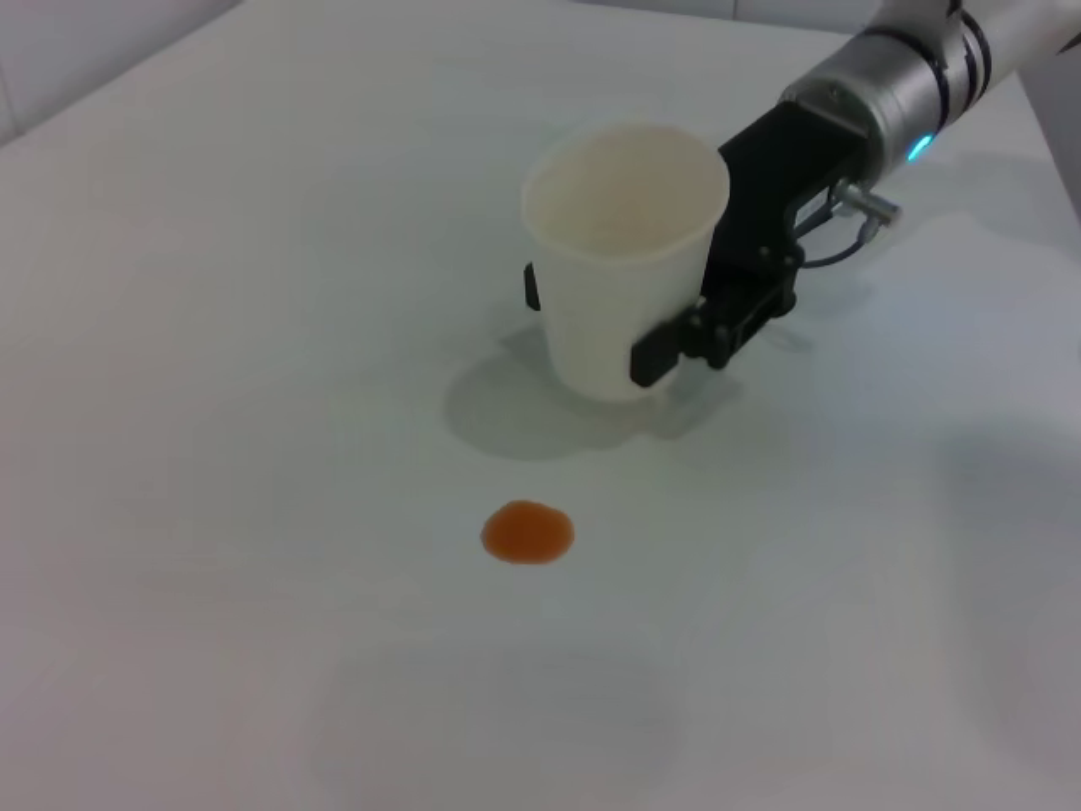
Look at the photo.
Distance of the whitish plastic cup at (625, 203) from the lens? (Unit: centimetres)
37.0 cm.
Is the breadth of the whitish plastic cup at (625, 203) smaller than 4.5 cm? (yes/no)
No.
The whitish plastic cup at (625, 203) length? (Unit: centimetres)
9.9 cm.
